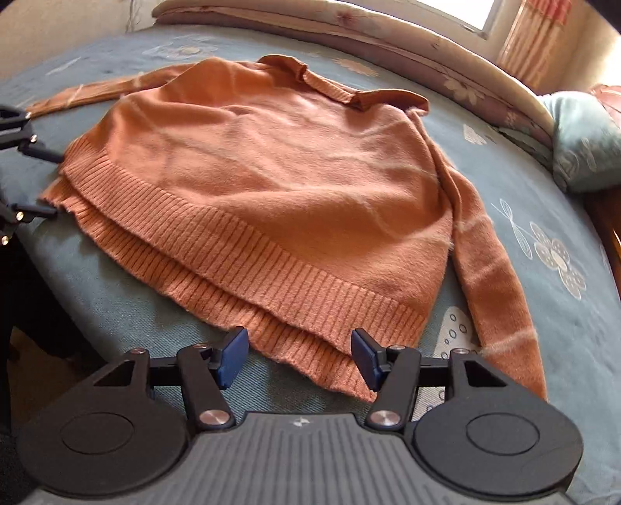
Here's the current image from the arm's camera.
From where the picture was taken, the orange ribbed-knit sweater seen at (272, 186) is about eleven inches away.
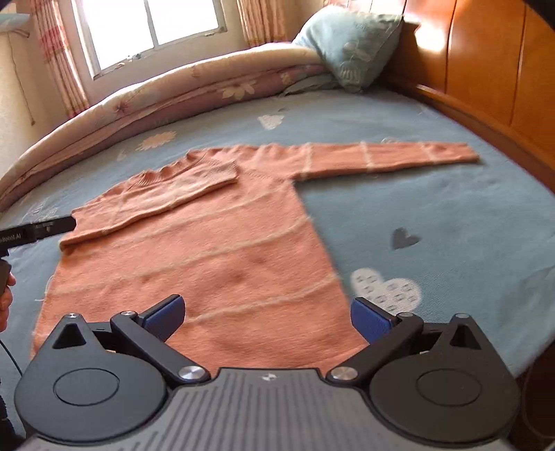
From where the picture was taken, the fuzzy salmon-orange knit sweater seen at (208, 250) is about thirteen inches away.
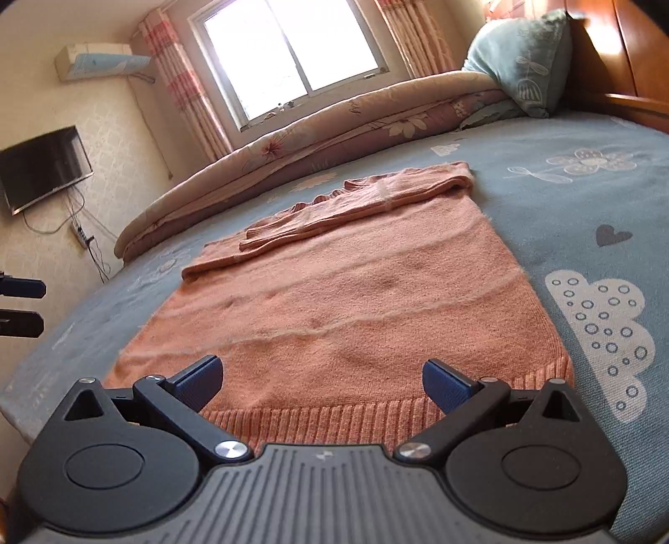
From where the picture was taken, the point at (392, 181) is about nineteen inches away.
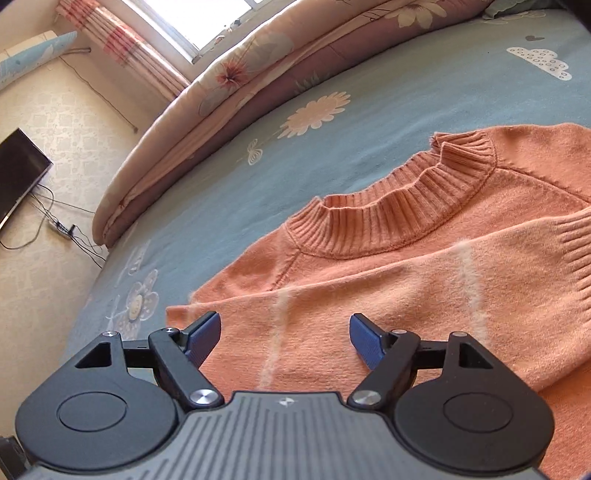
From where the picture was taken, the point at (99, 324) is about twenty-two inches away.
